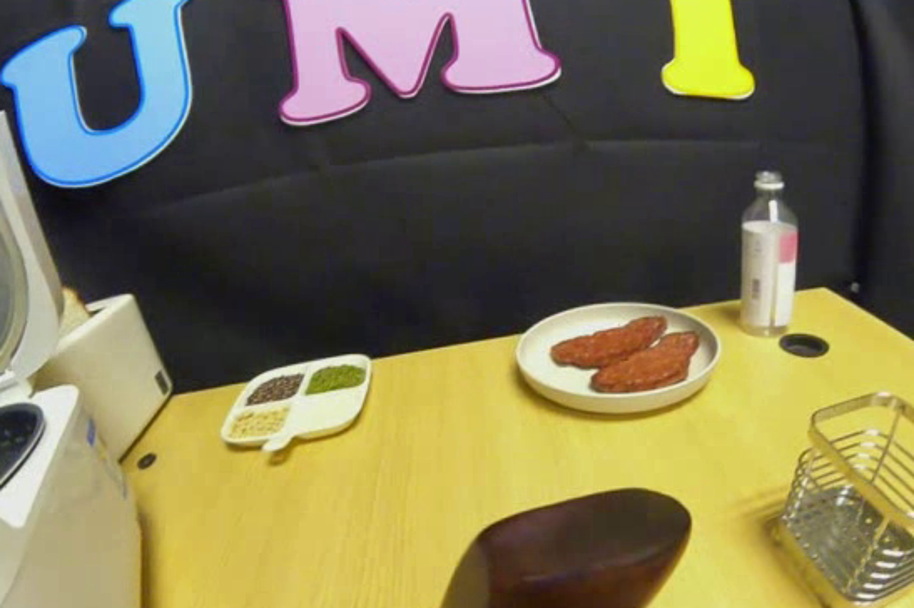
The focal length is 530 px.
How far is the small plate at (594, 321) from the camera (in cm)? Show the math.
Real size ≈ 21.2 cm
Edge pixels: (517, 358), (717, 358)
Size in pixels = 717 − 517 = 200 px
Distance = focal length × real size / size in pixels = 530 × 21.2 / 200 = 56.2 cm
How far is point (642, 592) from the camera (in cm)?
6.7
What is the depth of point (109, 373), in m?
0.495
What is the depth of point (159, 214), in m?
0.574
